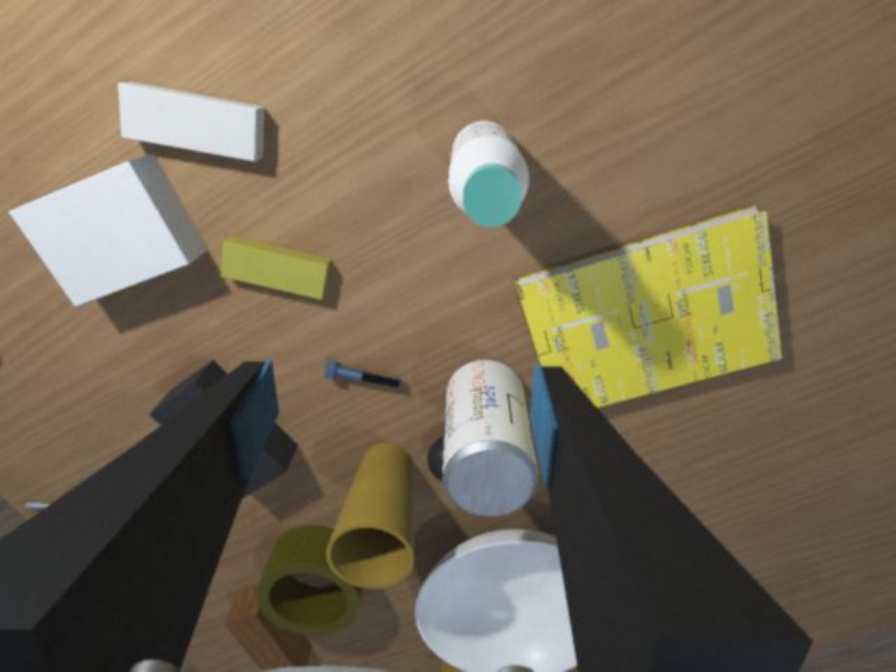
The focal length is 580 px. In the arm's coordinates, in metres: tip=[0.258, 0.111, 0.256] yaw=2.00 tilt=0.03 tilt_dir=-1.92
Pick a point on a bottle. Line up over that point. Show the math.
Bottle: pixel (492, 179)
Where the gripper would land: (444, 165)
Error right in the image ≈ 0.028 m
Error up in the image ≈ 0.017 m, ignoring height (the point only appears below the landing spot because of the viewpoint)
Image right, in the arm's axes = (cos(yaw), sin(yaw)) = (cos(2.00), sin(2.00)) = (-0.416, 0.909)
Image up, in the arm's axes = (-sin(yaw), cos(yaw)) = (-0.909, -0.416)
Move = error right * image right + error up * image up = 0.028 * (-0.416, 0.909) + 0.017 * (-0.909, -0.416) = (-0.027, 0.018) m
New position = tip + move = (0.258, 0.111) + (-0.027, 0.018) = (0.231, 0.129) m
Length of the move = sqrt((-0.027)^2 + 0.018^2) = 0.032 m
Lined up before the move (within 0.02 m)? 0.032 >= 0.02, so no
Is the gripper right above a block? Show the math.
Block: pixel (275, 266)
Where the gripper would land: (444, 165)
Error right in the image ≈ -0.128 m
Error up in the image ≈ -0.076 m
Image right, in the arm's axes = (cos(yaw), sin(yaw)) = (cos(2.00), sin(2.00)) = (-0.416, 0.909)
Image up, in the arm's axes = (-sin(yaw), cos(yaw)) = (-0.909, -0.416)
Move = error right * image right + error up * image up = -0.128 * (-0.416, 0.909) + (-0.076) * (-0.909, -0.416) = (0.122, -0.085) m
New position = tip + move = (0.258, 0.111) + (0.122, -0.085) = (0.380, 0.026) m
Length of the move = sqrt(0.122^2 + (-0.085)^2) = 0.149 m
Lined up (within 0.02 m)? 0.149 >= 0.02, so no
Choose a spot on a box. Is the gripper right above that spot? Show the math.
Box: pixel (111, 230)
Where the gripper would land: (444, 165)
Error right in the image ≈ -0.236 m
Error up in the image ≈ -0.045 m
Image right, in the arm's axes = (cos(yaw), sin(yaw)) = (cos(2.00), sin(2.00)) = (-0.416, 0.909)
Image up, in the arm's axes = (-sin(yaw), cos(yaw)) = (-0.909, -0.416)
Move = error right * image right + error up * image up = -0.236 * (-0.416, 0.909) + (-0.045) * (-0.909, -0.416) = (0.139, -0.196) m
New position = tip + move = (0.258, 0.111) + (0.139, -0.196) = (0.397, -0.085) m
Length of the move = sqrt(0.139^2 + (-0.196)^2) = 0.240 m
Lined up (within 0.02 m)? 0.240 >= 0.02, so no
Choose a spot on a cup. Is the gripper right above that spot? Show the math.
Cup: pixel (378, 508)
Where the gripper would land: (444, 165)
Error right in the image ≈ -0.044 m
Error up in the image ≈ -0.243 m
Image right, in the arm's axes = (cos(yaw), sin(yaw)) = (cos(2.00), sin(2.00)) = (-0.416, 0.909)
Image up, in the arm's axes = (-sin(yaw), cos(yaw)) = (-0.909, -0.416)
Move = error right * image right + error up * image up = -0.044 * (-0.416, 0.909) + (-0.243) * (-0.909, -0.416) = (0.239, 0.061) m
New position = tip + move = (0.258, 0.111) + (0.239, 0.061) = (0.497, 0.172) m
Length of the move = sqrt(0.239^2 + 0.061^2) = 0.247 m
Lined up (within 0.02 m)? 0.247 >= 0.02, so no
